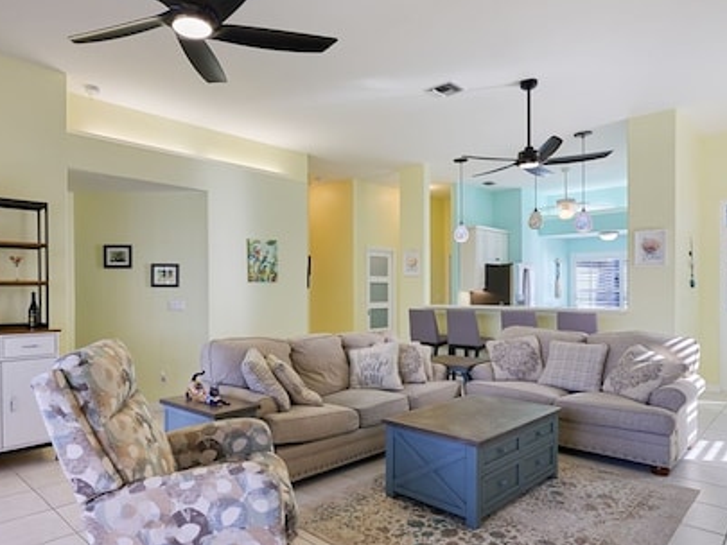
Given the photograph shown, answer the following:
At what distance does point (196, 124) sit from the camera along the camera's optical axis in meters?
5.78

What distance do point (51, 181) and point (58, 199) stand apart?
0.16m

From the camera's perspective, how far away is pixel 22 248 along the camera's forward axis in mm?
3906

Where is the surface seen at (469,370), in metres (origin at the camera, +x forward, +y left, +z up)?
(5.07, -1.00, -0.96)

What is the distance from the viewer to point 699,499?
10.9 feet

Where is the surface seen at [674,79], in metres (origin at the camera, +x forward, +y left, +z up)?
(4.95, -2.73, 1.70)

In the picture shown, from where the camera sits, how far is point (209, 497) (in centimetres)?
183

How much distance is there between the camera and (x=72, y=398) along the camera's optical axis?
5.73 ft

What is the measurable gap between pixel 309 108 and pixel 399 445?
11.8ft

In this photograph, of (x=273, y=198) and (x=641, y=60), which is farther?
(x=273, y=198)

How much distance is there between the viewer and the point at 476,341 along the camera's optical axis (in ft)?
20.9

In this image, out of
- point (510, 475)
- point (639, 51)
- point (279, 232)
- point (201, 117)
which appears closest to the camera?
point (510, 475)

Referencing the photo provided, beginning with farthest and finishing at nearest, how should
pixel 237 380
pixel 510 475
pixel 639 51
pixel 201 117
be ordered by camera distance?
pixel 201 117, pixel 639 51, pixel 237 380, pixel 510 475

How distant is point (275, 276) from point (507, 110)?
10.7 ft

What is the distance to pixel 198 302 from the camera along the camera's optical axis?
5.72 m

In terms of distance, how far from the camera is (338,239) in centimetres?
882

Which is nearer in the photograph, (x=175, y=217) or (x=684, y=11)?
(x=684, y=11)

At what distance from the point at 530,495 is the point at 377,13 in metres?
3.30

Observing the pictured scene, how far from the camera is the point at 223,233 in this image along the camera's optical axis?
5873 millimetres

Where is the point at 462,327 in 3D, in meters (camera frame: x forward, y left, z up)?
(6.45, -1.18, -0.69)

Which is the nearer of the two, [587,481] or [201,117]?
[587,481]

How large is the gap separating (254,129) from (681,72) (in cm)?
418

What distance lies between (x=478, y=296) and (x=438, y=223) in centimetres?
198
